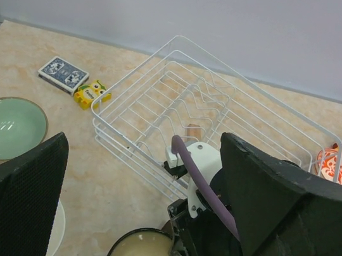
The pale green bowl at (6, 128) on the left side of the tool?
yes
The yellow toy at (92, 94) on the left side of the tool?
yes
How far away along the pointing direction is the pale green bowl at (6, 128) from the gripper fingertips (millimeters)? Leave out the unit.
189
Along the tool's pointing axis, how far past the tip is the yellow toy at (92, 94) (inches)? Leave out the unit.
11.9
